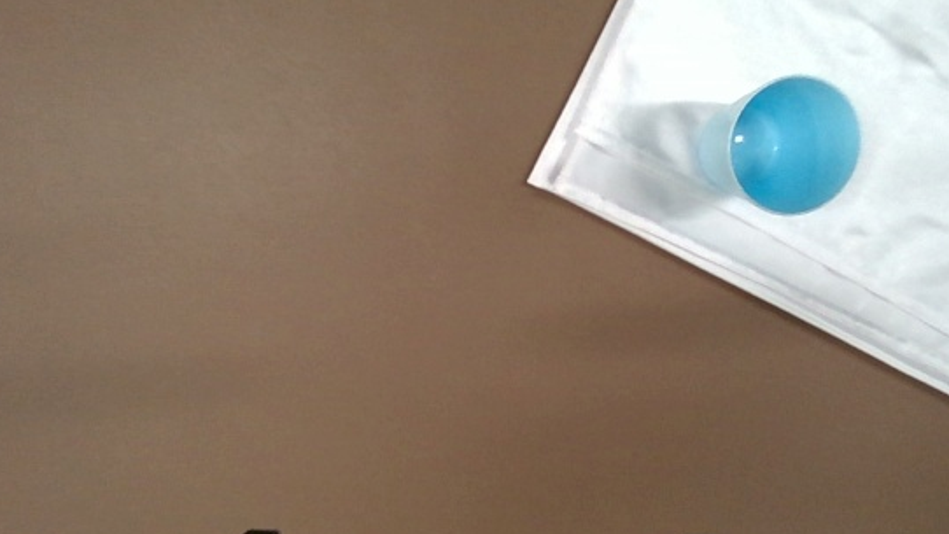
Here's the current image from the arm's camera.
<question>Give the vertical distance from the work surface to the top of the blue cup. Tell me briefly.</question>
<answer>Its top is 0.077 m up.</answer>
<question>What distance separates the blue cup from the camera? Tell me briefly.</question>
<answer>It's 0.430 m away.</answer>
